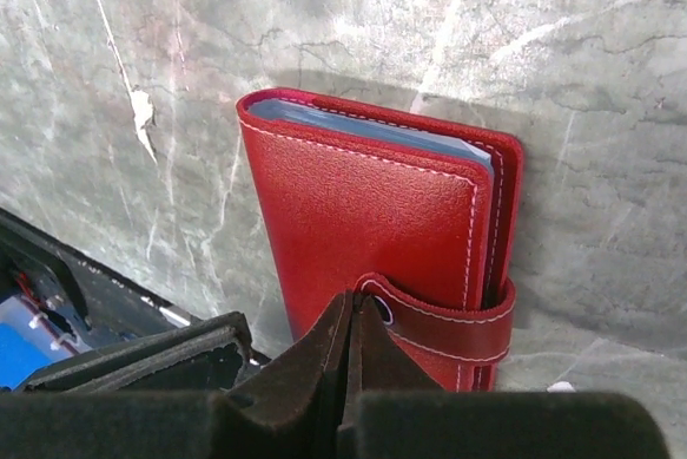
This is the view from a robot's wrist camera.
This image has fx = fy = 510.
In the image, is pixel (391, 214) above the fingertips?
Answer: yes
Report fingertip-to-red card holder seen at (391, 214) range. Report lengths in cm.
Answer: 3.5
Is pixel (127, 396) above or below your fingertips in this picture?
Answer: below
